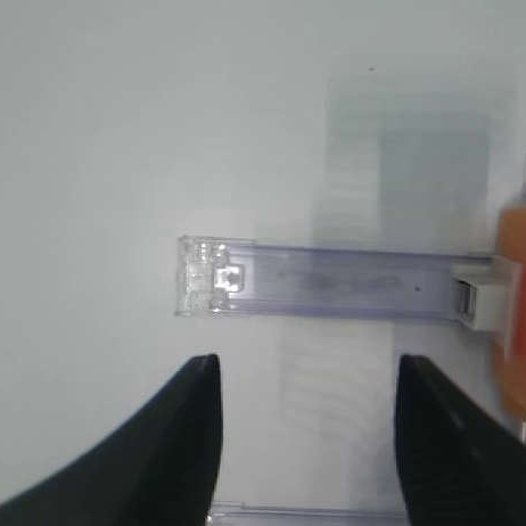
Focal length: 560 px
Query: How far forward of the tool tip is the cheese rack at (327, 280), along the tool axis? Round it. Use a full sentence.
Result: Depth-wise, along the approach, the cheese rack lies in front of the fingers by 15 centimetres.
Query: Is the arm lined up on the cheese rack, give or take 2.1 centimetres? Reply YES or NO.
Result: NO.
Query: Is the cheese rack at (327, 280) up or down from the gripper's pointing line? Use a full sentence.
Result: In the gripper's frame, pointing straight at the cheese rack at (327, 280) requires the gripper to move down.
